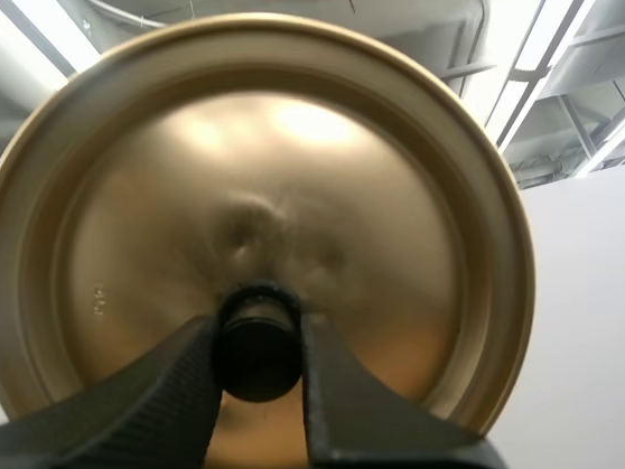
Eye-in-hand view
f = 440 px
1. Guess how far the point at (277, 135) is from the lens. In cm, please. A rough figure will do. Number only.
14
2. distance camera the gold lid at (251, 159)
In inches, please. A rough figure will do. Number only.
6
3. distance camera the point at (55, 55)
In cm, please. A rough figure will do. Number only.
156
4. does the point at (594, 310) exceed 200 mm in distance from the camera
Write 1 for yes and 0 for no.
1
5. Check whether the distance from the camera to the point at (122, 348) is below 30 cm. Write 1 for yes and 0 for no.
1
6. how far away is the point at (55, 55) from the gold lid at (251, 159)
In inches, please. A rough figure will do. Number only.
71
